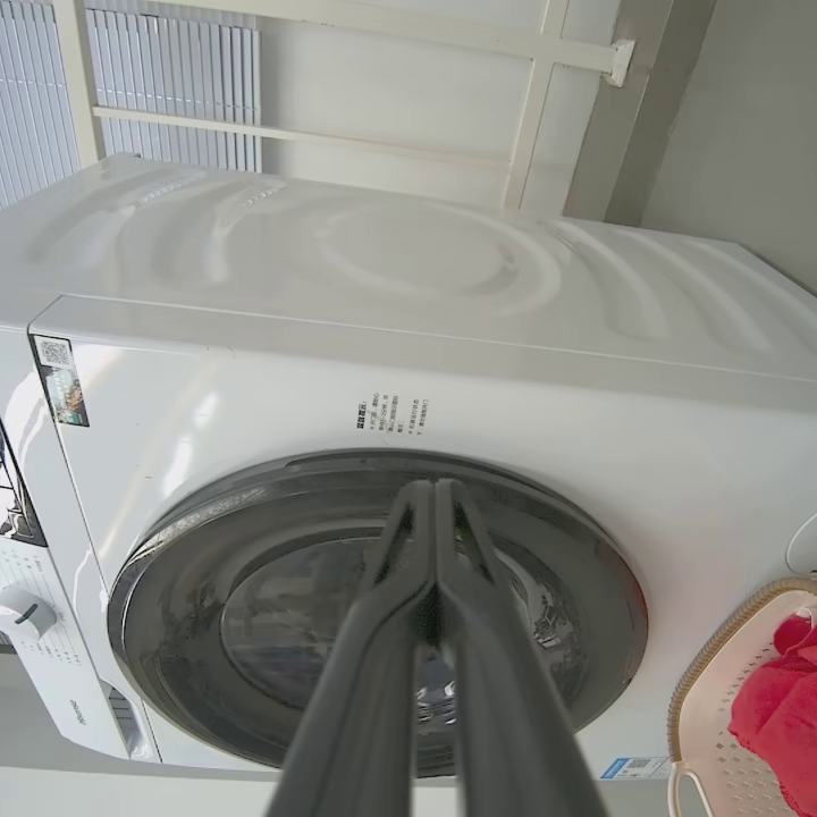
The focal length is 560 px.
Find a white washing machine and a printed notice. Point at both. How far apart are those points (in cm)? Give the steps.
White washing machine: at (198, 350), depth ≈ 34.5 cm
Printed notice: at (389, 412), depth ≈ 37.1 cm
Difference across the image ≈ 12.3 cm
Depth difference = 37.1 − 34.5 = 2.6 cm
Straight-line distance = √(difference across the image² + depth difference²) = √(12.3² + 2.6²) = 12.6 cm
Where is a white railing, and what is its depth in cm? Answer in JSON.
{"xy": [540, 43], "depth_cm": 100.0}
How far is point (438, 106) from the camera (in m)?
1.096
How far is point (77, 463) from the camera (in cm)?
39.4
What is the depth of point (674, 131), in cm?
96.5
